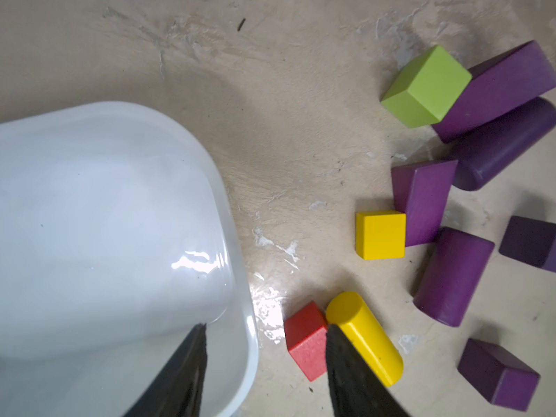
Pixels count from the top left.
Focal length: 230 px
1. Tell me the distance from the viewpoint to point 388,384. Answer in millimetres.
169 mm
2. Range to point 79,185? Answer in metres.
0.160 m
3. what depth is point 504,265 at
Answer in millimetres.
197 mm
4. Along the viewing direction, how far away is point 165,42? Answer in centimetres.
15.1 cm
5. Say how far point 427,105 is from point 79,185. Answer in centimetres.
23.5 cm
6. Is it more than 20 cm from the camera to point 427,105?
No
